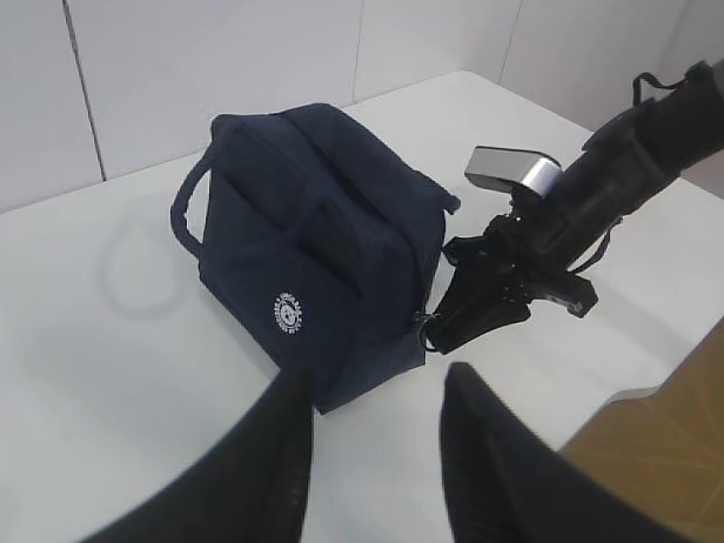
Q: Of the spot at pixel (x=2, y=462) and the spot at pixel (x=259, y=76), which sits deeper in the scene?
A: the spot at pixel (x=259, y=76)
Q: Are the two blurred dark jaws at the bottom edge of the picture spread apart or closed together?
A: The two jaws are spread apart.
Q: does the camera sit more than 50 cm from the spot at pixel (x=371, y=105)
Return a boolean.
A: true
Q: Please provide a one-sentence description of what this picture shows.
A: A black robotic hand reaches in from the right to a dark blue fabric bag with a round white logo, which rests on a white surface, while two blurred dark shapes extend in from the bottom edge.
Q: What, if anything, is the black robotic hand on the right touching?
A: It is touching the edge of a dark blue fabric bag.
